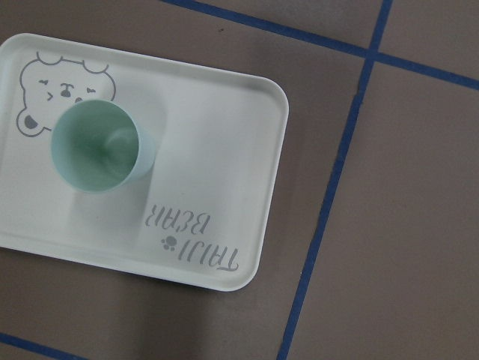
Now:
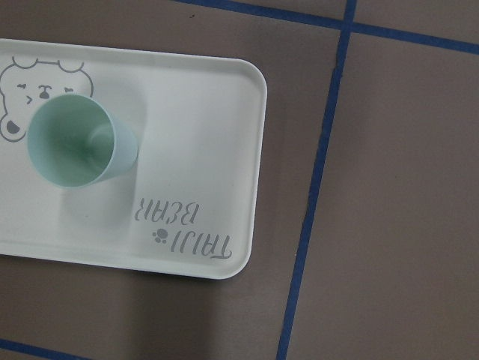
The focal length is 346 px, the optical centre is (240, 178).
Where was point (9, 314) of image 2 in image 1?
[10, 308]
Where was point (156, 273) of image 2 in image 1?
[161, 279]
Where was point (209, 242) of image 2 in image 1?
[217, 253]
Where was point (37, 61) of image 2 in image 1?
[62, 58]
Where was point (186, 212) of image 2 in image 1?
[197, 222]
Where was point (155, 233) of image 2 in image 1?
[164, 240]
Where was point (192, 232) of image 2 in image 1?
[201, 243]
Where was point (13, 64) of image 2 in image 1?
[37, 59]
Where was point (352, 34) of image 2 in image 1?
[375, 63]
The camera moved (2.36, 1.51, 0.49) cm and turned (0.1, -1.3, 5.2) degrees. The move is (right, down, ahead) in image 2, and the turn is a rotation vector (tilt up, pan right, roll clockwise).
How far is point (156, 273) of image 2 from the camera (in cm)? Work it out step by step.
Same point in image 1: (161, 279)
Lens distortion: small
Corrected for the turn = (161, 279) rotated by (-0.1, 1.3, -5.2) degrees = (179, 286)
Parallax in x = 179 - 156 = 23 px
Pixels from centre = 179 - 240 = -61 px
Depth = (focal length * move right - pixels from centre * move ahead) / parallax = (346 * 2.36 - (-61) * 0.49) / 23 = (816.56 - (-29.89)) / 23 = 846.45 / 23 = 36.8 cm
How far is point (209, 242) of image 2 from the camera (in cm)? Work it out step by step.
Same point in image 1: (217, 253)
Lens distortion: small
Corrected for the turn = (217, 253) rotated by (-0.1, 1.3, -5.2) degrees = (232, 255)
Parallax in x = 232 - 209 = 23 px
Pixels from centre = 232 - 240 = -8 px
Depth = (focal length * move right - pixels from centre * move ahead) / parallax = (346 * 2.36 - (-8) * 0.49) / 23 = (816.56 - (-3.92)) / 23 = 820.48 / 23 = 35.7 cm
